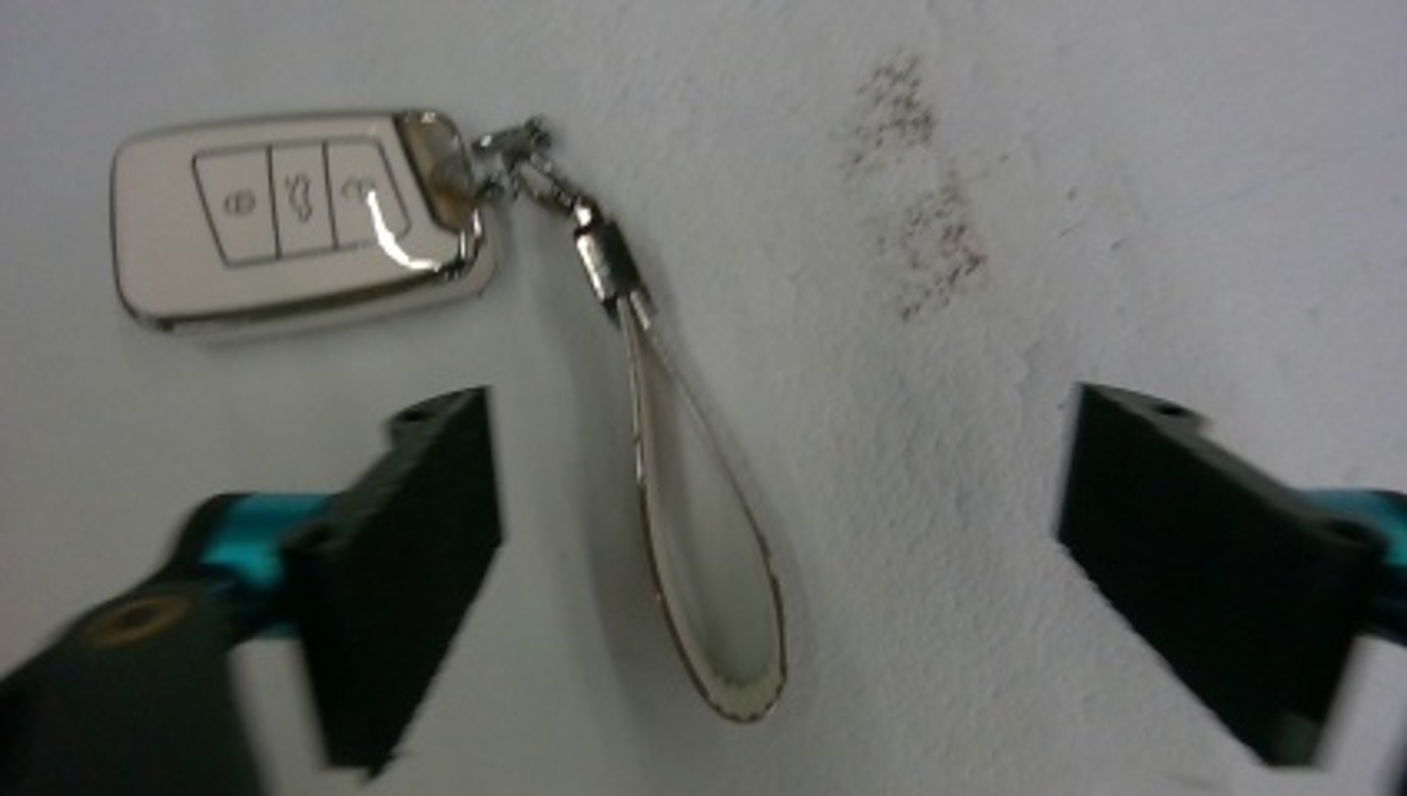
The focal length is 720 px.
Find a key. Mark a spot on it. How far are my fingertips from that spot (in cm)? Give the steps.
Where the fingertips would meet: at (760, 439), depth ≈ 11.2 cm
Key: at (296, 220), depth ≈ 13.7 cm
Ahead = object depth - fingertip depth = 13.7 - 11.2 = 2.5 cm
Right of the fingertips ≈ -8.6 cm
Down from the fingertips ≈ -4.0 cm
Distance = √(ahead² + right² + down²) = √(2.5² + (-8.6)² + (-4.0)²) = 9.8 cm
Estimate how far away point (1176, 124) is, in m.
0.144
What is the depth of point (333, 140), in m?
0.139
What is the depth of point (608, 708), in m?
0.136
